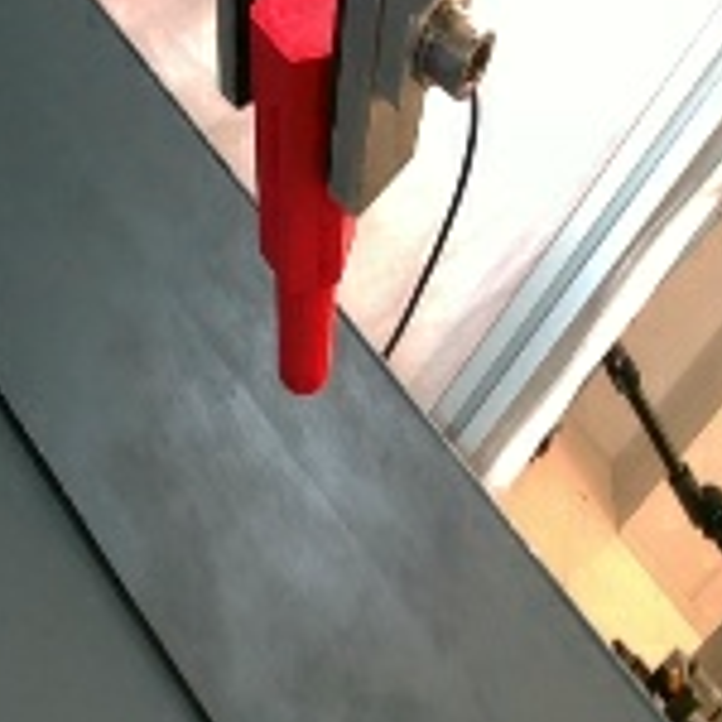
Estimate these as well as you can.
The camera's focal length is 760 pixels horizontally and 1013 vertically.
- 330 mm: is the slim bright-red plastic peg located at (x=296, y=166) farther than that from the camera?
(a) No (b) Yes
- a
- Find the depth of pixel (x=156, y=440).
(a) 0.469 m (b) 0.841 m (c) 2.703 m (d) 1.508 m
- a
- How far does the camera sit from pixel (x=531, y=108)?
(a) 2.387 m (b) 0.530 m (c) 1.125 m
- b
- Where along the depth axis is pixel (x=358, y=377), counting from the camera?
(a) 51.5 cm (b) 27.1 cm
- a
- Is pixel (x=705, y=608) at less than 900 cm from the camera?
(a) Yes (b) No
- a
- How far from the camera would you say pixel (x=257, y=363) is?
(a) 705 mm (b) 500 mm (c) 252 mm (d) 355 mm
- b
